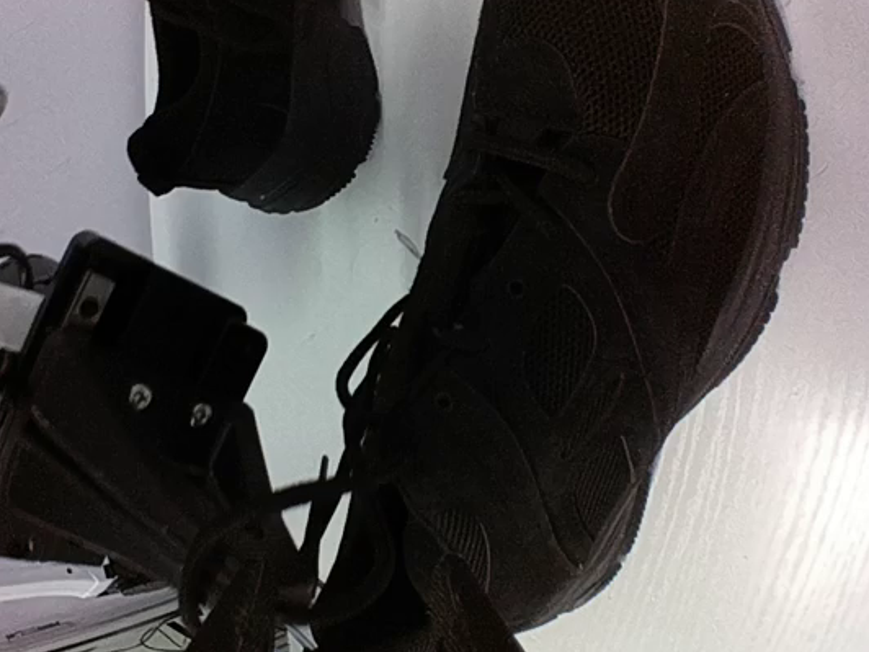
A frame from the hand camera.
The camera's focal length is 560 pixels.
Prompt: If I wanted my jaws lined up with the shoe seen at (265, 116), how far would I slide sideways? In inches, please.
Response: Left by 1.7 in.

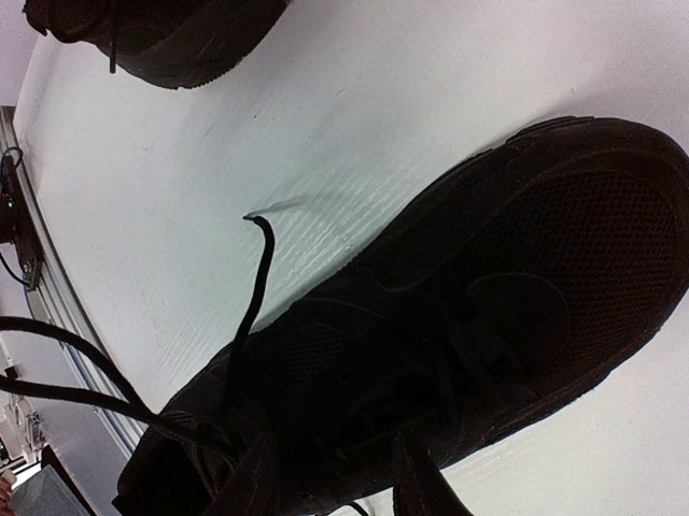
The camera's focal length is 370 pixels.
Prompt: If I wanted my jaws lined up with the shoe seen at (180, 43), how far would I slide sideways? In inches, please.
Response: Left by 3.2 in.

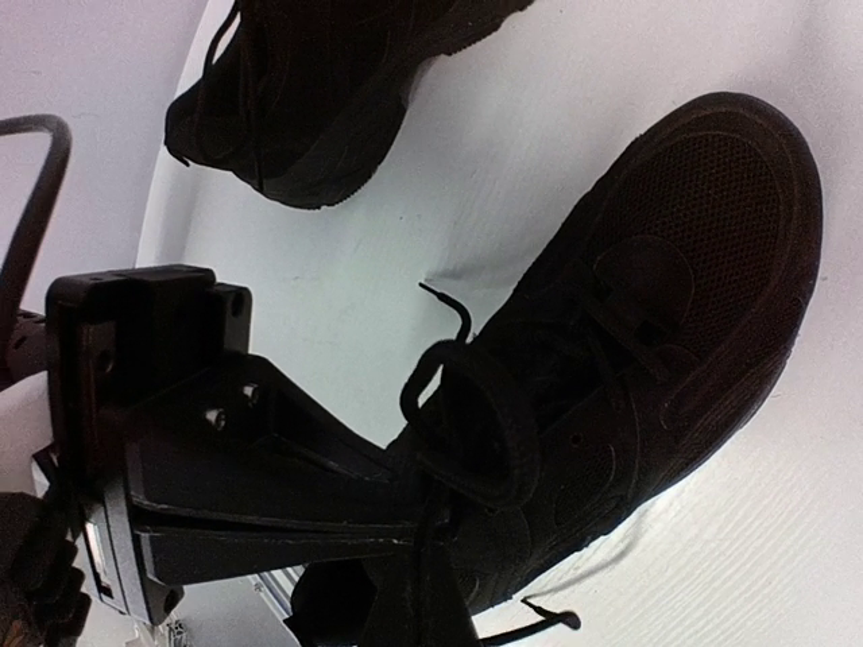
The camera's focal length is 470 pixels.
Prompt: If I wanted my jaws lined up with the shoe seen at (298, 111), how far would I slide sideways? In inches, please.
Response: Left by 2.4 in.

